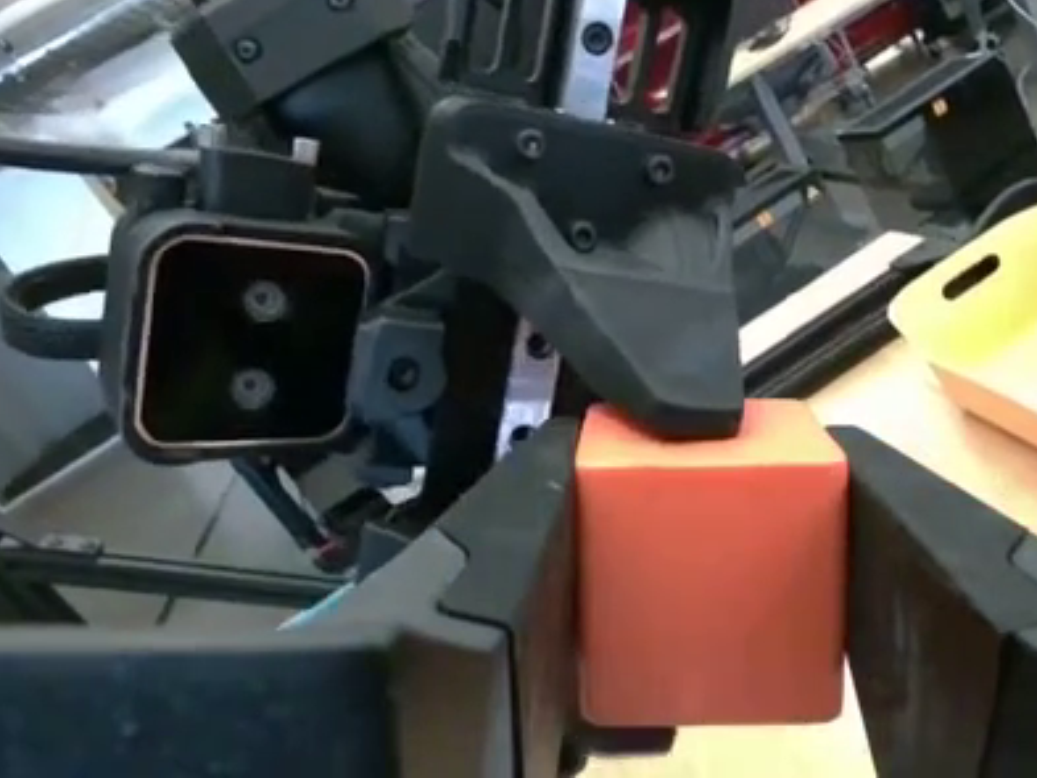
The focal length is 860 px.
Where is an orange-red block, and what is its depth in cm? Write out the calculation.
Location: (708, 560)
Opposite edges: (711, 442), (715, 724)
Span in pixels = sqrt((715 - 711)^2 + (724 - 442)^2) = 282 px
Real span ≈ 3.2 cm
Depth = focal length * real span / span in pixels = 860 * 3.2 / 282 = 9.8 cm
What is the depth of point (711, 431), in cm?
10.2
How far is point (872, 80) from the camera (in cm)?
412.4
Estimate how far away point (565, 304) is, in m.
0.125
